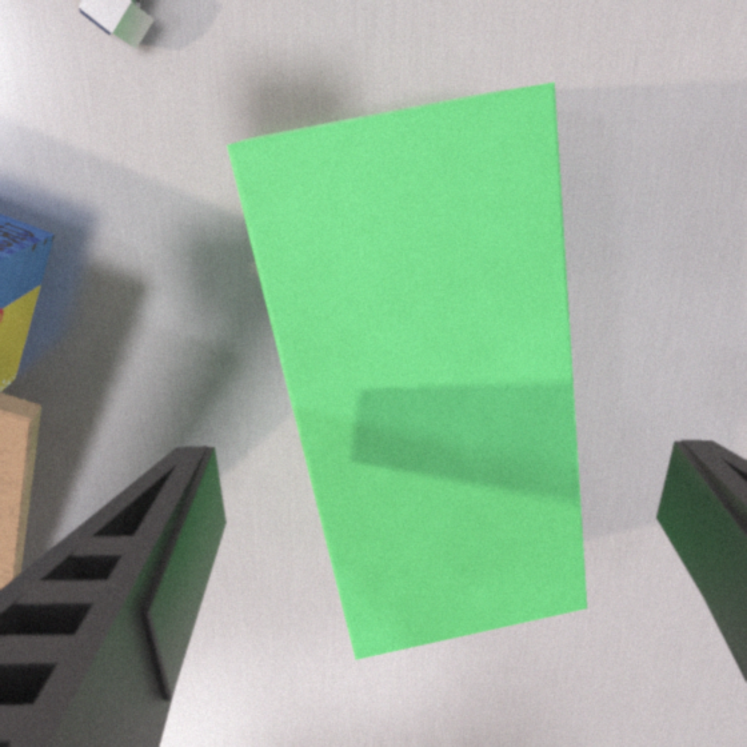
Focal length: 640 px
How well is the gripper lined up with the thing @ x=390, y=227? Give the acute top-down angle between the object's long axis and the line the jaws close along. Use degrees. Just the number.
81

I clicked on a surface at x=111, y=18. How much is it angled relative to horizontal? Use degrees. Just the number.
1

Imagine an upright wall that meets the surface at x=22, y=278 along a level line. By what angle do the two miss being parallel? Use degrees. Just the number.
0

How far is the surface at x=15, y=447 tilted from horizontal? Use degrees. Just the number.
24

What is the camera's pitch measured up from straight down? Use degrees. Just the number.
22

